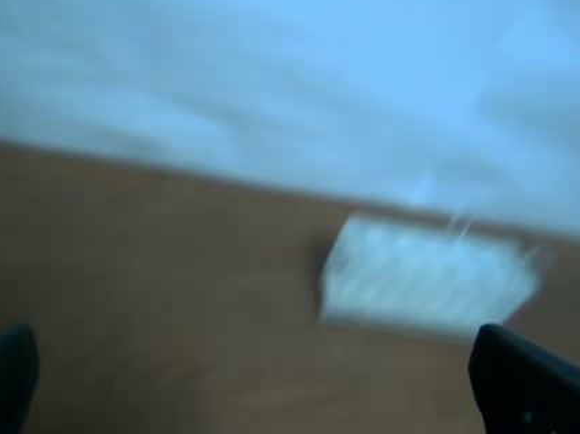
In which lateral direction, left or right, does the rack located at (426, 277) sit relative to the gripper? Pretty sure it's right.
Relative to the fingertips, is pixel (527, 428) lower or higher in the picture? In the picture, pixel (527, 428) appears lower than the fingertips.
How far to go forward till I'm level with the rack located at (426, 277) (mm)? 264 mm ahead.
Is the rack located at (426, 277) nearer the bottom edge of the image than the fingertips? No.
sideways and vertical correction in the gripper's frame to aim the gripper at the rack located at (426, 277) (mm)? The gripper should go 153 mm right and 182 mm down.
